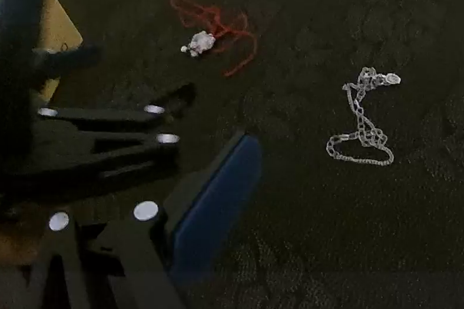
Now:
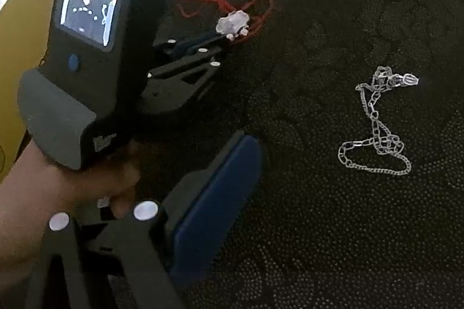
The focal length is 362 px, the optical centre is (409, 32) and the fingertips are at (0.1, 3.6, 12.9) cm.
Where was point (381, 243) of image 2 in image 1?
[365, 224]
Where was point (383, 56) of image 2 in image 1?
[367, 56]
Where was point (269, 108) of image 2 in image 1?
[262, 105]
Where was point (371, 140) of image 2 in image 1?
[357, 134]
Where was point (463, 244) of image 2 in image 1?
[441, 225]
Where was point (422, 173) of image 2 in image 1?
[403, 162]
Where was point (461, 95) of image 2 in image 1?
[439, 89]
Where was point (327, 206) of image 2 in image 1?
[315, 191]
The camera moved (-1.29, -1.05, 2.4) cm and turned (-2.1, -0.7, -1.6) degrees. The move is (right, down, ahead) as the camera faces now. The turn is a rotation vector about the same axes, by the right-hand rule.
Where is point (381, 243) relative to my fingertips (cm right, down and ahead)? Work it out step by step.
Match in image 1: (365, 224)
Lens distortion: too large to triangulate
Depth ≈ 19.2 cm
Right of the camera ≈ -1.7 cm
Down from the camera ≈ 12.8 cm
From the fingertips = (right, down, depth) − fingertips = (-1.7, 12.8, 19.2) − (0.1, 3.6, 12.9) = (-1.8, 9.2, 6.3) cm
Between the fingers? no
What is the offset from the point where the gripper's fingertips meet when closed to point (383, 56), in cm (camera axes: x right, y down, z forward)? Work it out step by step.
Match in image 1: (367, 56)
Lens distortion: small
With the camera's turn undone = (367, 56) rotated by (2.1, 0.7, 1.6) degrees = (371, 42)
Shift in y = 42 − 56 = -14 px
Pixels from centre = 42 − 32 = 10 px
Depth = (focal length × move down − pixels from centre × move ahead) / shift = (362 × (-1.05) − 10 × 2.4) / (-14) = (-380.1 − 24) / (-14) = -404.1 / (-14) = 28.9 cm
Right of the camera = (x − centre x) × depth / focal length = (383 − 409) × 28.9 / 362 = -2.1 cm
Down from the camera = (y − centre y) × depth / focal length = (56 − 32) × 28.9 / 362 = 1.9 cm
From the fingertips = (right, down, depth) − fingertips = (-2.1, 1.9, 28.9) − (0.1, 3.6, 12.9) = (-2.2, -1.7, 16.0) cm
Between the fingers? no
